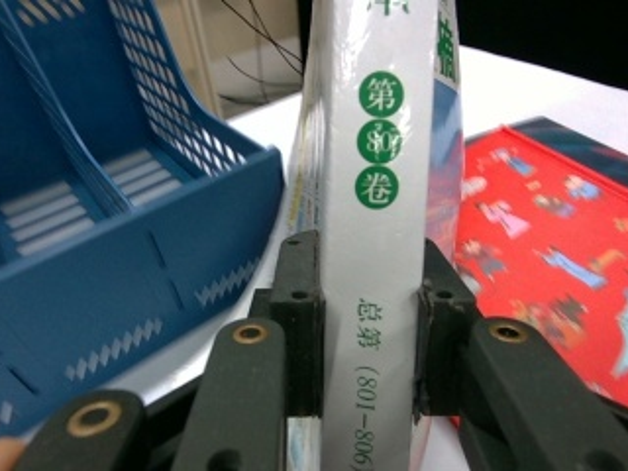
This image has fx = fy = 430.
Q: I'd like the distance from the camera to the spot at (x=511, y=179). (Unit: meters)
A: Roughly 0.289 meters.
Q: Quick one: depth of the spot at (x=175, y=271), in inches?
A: The spot at (x=175, y=271) sits about 9.4 inches away.
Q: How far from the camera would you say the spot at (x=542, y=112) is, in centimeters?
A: 45.4 centimeters, roughly.
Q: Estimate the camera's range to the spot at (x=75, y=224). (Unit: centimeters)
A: Its depth is about 35.9 centimeters.
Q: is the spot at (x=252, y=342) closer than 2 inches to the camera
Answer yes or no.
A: no
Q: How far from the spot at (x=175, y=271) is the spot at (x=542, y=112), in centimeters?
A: Just about 41.8 centimeters.
